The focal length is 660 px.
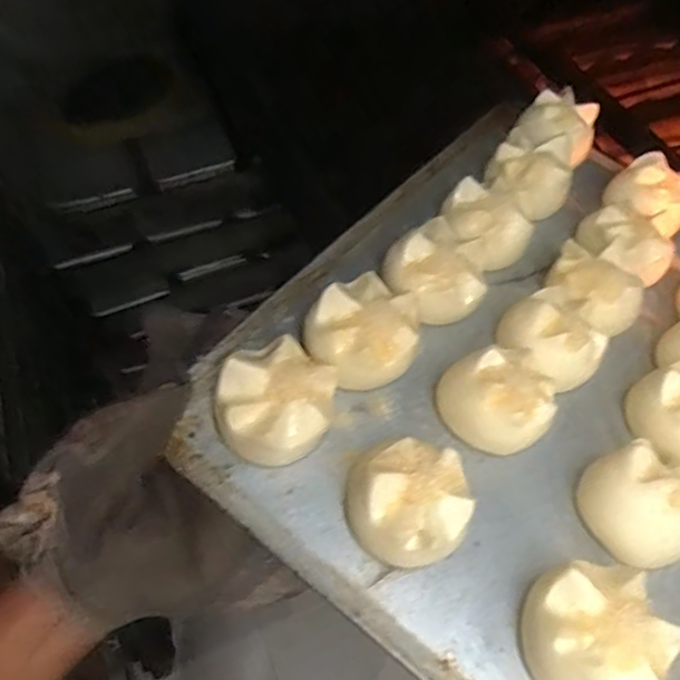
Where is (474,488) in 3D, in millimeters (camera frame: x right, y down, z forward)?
(77, 85, 381)

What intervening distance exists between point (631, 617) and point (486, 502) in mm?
95

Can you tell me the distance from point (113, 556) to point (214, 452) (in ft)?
0.24

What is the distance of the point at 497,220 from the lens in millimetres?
454

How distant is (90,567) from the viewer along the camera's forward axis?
0.35 m

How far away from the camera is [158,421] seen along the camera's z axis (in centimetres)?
35.8

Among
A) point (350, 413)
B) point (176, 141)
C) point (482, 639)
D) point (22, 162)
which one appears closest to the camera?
point (482, 639)

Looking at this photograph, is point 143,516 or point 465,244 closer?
point 143,516

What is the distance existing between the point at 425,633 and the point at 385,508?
2.63 inches

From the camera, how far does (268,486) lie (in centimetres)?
36.5

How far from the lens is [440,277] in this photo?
1.384 feet

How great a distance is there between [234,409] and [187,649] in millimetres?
1107

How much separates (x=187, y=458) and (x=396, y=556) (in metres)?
0.13

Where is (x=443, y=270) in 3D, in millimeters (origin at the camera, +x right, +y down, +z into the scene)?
(66, -44, 423)

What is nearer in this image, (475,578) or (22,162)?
(475,578)

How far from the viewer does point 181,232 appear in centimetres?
104.1

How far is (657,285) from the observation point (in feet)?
1.65

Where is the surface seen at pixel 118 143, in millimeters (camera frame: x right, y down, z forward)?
(-338, -300, 1013)

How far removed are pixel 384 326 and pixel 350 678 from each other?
1086 mm

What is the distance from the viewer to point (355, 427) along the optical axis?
0.39 metres

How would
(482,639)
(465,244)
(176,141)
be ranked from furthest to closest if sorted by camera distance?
(176,141) > (465,244) > (482,639)

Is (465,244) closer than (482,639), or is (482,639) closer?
(482,639)

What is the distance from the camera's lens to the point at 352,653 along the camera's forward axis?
1.27 meters
